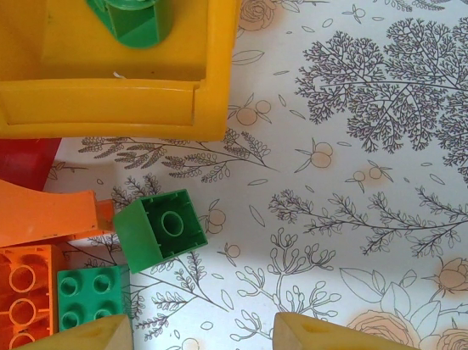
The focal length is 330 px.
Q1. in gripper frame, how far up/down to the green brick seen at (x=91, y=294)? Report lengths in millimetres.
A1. down: 36 millimetres

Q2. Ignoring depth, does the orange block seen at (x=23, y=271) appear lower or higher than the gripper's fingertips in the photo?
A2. higher

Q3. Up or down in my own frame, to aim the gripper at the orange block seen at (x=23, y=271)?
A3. down

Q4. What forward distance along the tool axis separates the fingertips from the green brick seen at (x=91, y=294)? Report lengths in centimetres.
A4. approx. 5.7 centimetres

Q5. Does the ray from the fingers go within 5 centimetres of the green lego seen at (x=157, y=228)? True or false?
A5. true

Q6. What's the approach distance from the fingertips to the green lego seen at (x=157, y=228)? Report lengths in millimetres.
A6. approx. 72 millimetres

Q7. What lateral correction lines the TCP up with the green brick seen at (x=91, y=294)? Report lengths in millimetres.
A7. left: 53 millimetres

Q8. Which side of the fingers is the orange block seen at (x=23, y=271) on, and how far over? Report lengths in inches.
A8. left: 3.5 inches

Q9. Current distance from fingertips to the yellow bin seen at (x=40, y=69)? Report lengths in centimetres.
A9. approx. 17.8 centimetres

